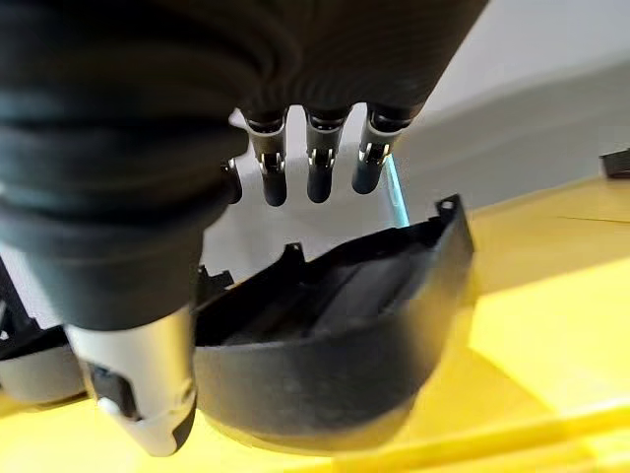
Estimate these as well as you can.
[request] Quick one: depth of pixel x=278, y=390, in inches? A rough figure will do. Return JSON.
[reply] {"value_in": 4}
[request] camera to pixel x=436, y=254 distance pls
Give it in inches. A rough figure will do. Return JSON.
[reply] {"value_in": 5}
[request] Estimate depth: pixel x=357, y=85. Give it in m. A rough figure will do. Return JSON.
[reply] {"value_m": 0.08}
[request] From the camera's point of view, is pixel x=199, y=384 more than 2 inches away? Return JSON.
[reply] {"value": true}
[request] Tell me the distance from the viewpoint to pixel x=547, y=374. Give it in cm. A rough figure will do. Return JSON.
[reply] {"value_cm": 11}
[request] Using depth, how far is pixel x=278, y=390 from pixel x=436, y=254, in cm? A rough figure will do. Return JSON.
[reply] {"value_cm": 9}
